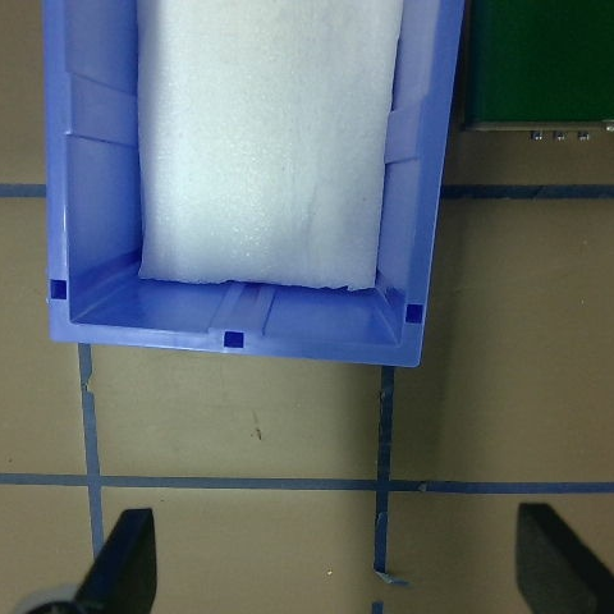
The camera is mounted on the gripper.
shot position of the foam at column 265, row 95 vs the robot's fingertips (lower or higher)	higher
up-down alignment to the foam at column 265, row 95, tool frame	up by 6.7 inches
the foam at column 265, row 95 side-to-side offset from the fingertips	left by 1.1 inches
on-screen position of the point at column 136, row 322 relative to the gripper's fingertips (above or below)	above
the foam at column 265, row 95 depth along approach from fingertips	9.5 inches
